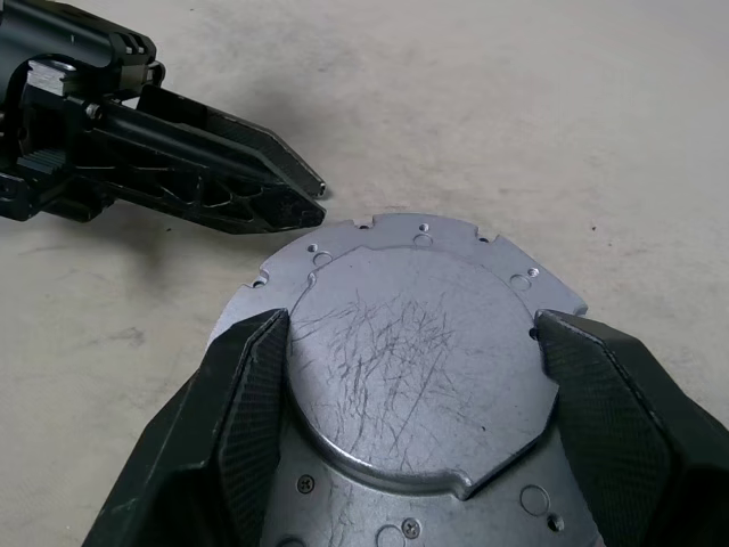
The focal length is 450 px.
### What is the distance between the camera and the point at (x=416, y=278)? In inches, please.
4.3in.

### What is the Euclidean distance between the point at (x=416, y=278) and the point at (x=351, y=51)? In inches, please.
6.4in.

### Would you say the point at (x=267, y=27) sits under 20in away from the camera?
Yes.

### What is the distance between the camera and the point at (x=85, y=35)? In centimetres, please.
10.7cm.

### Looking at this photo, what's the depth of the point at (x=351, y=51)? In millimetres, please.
223mm.

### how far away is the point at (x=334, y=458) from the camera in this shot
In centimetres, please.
8.4cm.

